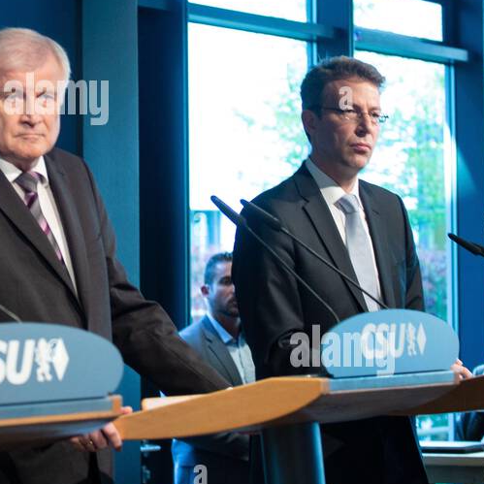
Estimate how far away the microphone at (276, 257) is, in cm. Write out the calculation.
Edges: (212, 195), (341, 318)
Real span parallel to the image plane ≈ 40.1 cm
Apparent span = sqrt((341 - 212)^2 + (318 - 195)^2) = 178 px
Focal length ≈ 1420 px
Depth = focal length * real span / apparent span = 1420 * 40.1 / 178 = 319.9 cm
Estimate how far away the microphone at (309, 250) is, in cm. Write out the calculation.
Edges: (241, 200), (385, 305)
Real span parallel to the image plane ≈ 41.2 cm
Apparent span = sqrt((385 - 241)^2 + (305 - 200)^2) = 178 px
Depth = focal length * real span / apparent span = 1420 * 41.2 / 178 = 328.7 cm
